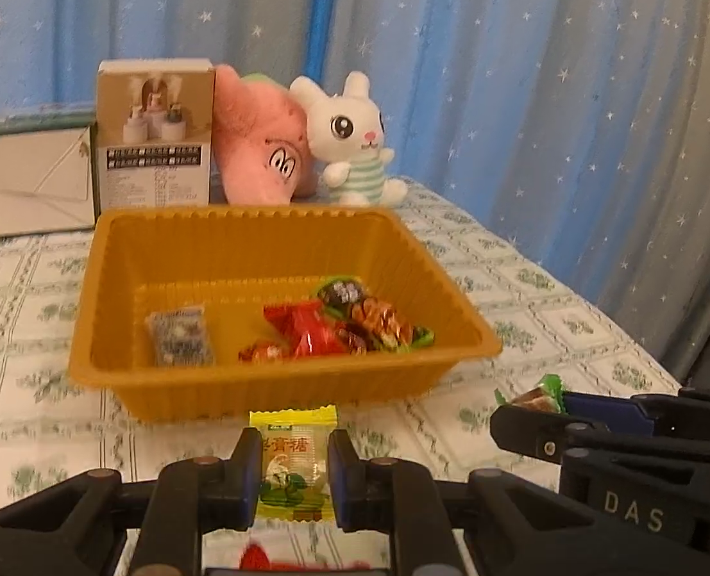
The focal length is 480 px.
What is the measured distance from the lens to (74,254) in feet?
1.426

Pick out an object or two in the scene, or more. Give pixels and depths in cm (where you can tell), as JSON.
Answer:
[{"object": "brown product box", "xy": [156, 136], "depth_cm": 49.0}, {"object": "pink plush", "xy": [258, 143], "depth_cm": 55.8}, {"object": "white rabbit plush", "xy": [355, 136], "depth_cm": 56.6}, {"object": "orange ribbed plastic tray", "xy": [117, 277]}, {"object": "yellow candy packet", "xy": [292, 463]}, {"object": "red wrapper", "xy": [265, 559]}]

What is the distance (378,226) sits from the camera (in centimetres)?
45.9

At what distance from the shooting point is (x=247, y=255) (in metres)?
0.429

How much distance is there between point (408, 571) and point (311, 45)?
779mm

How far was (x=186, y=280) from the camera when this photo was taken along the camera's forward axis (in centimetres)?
41.5

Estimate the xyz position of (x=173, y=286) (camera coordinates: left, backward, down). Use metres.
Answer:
(0.162, -0.409, -0.003)

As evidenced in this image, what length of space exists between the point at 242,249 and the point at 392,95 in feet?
1.593

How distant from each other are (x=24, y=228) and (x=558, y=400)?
1.780 ft

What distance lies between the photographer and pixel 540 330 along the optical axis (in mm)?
470

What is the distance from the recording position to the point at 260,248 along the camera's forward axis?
0.430 m

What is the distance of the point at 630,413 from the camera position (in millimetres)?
169

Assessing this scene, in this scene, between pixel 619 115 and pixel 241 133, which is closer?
pixel 241 133

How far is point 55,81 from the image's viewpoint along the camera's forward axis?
2.258 ft

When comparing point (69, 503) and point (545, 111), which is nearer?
point (69, 503)

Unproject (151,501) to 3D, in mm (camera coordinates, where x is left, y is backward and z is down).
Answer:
(36, -74, 38)

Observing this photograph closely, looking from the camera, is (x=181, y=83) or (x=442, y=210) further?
(x=442, y=210)

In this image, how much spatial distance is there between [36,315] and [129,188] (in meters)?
0.217
